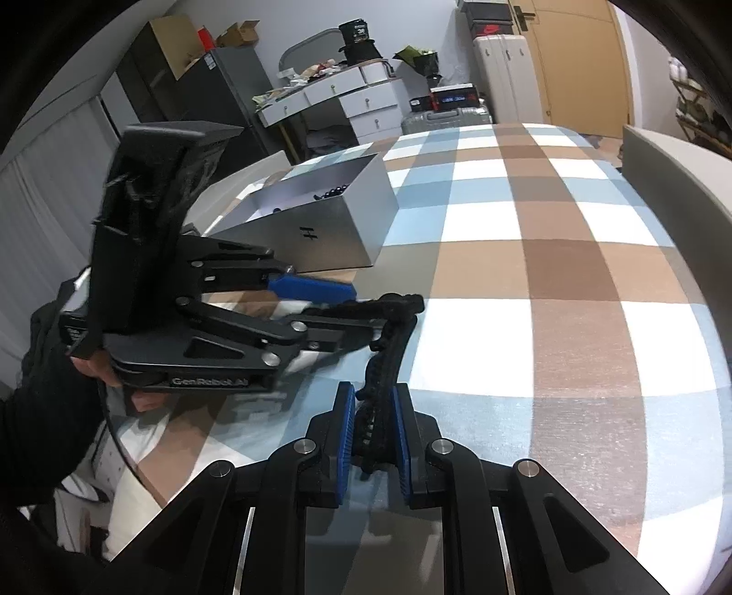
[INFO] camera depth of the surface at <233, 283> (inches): 6.3
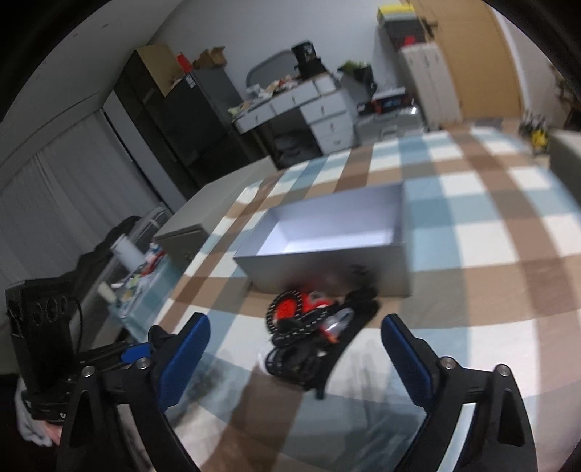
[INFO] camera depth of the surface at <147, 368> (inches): 2.5
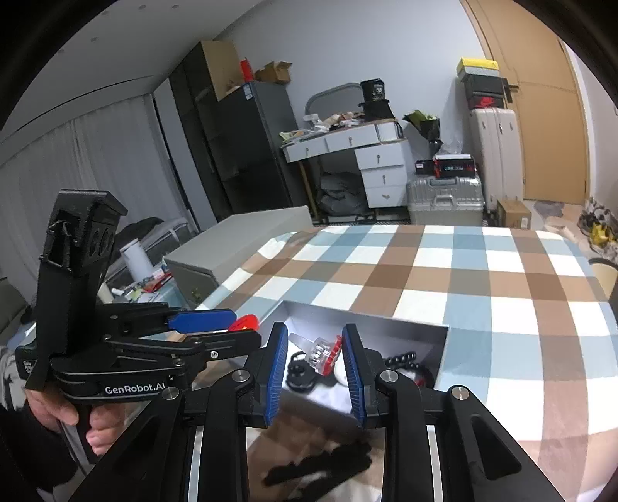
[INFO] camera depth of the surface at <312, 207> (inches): 83.5
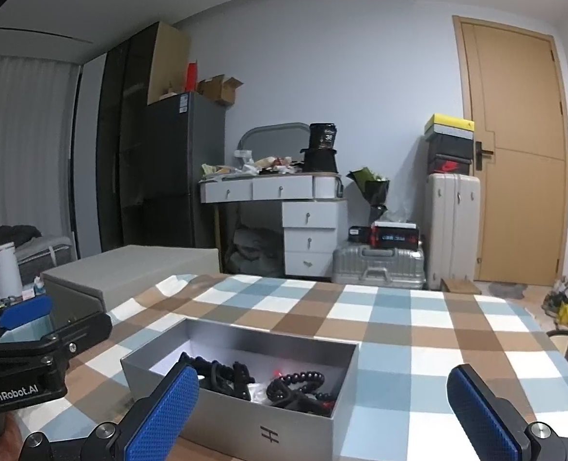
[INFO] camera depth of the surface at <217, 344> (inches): 11.0
